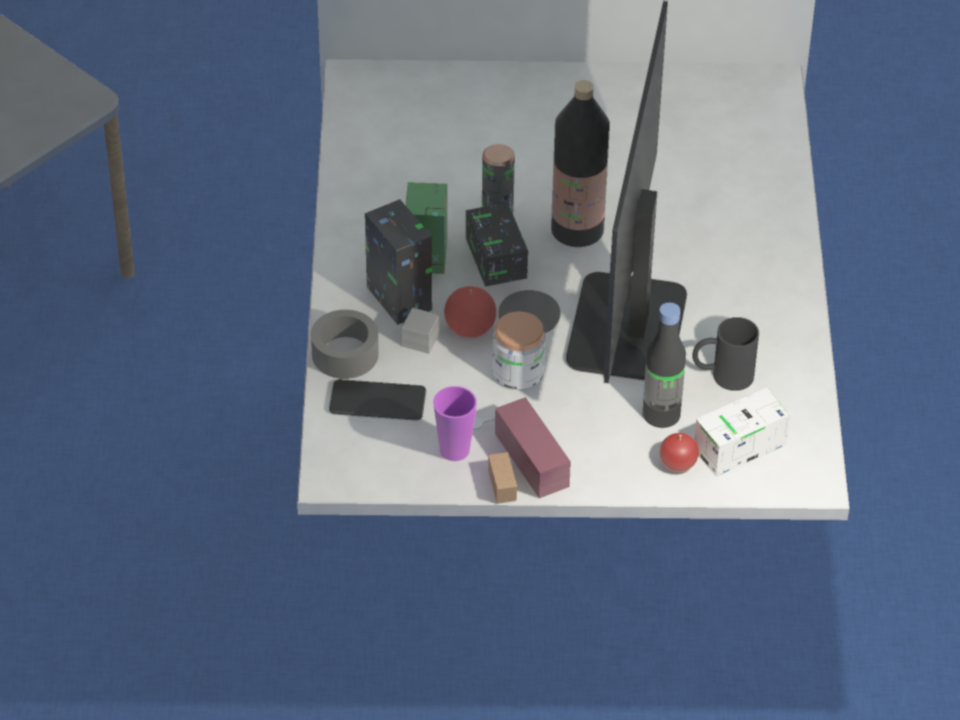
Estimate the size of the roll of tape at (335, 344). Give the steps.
Physical size ≈ 10.5 cm
Endpoints: (311, 344), (378, 344)
Size in pixels = 378 − 311 = 67 px
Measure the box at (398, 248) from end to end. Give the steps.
Physical size ≈ 20.1 cm
Endpoints: (398, 199), (398, 324)
Size in pixels = 324 − 199 = 125 px
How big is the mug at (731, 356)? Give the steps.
Physical size ≈ 10.0 cm
Endpoints: (713, 375), (758, 329)
Size in pixels = √((758 − 713)² + (375 − 329)²) = 64 px
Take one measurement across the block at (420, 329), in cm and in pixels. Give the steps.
Physical size ≈ 6.0 cm
Endpoints: (415, 349), (425, 312)
Size in pixels = √((425 − 415)² + (349 − 312)²) = 38 px
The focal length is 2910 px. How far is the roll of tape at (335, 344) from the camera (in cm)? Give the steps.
Depth = focal length × physical size / size in pixels = 2910 × 10.5 / 67 = 456.0 cm
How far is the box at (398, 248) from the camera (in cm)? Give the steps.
Depth = focal length × physical size / size in pixels = 2910 × 20.1 / 125 = 467.9 cm
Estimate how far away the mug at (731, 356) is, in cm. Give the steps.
Depth = focal length × physical size / size in pixels = 2910 × 10.0 / 64 = 454.7 cm
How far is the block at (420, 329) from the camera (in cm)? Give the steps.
Depth = focal length × physical size / size in pixels = 2910 × 6.0 / 38 = 459.5 cm
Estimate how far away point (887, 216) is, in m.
5.986
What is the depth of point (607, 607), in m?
5.276
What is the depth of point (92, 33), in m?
6.361
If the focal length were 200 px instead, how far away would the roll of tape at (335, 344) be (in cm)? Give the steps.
Depth = focal length × physical size / size in pixels = 200 × 10.5 / 67 = 31.3 cm
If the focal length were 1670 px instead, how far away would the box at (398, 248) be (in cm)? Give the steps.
Depth = focal length × physical size / size in pixels = 1670 × 20.1 / 125 = 268.5 cm
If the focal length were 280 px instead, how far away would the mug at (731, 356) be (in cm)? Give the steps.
Depth = focal length × physical size / size in pixels = 280 × 10.0 / 64 = 43.8 cm
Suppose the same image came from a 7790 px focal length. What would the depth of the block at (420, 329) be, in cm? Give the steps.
Depth = focal length × physical size / size in pixels = 7790 × 6.0 / 38 = 1230.0 cm
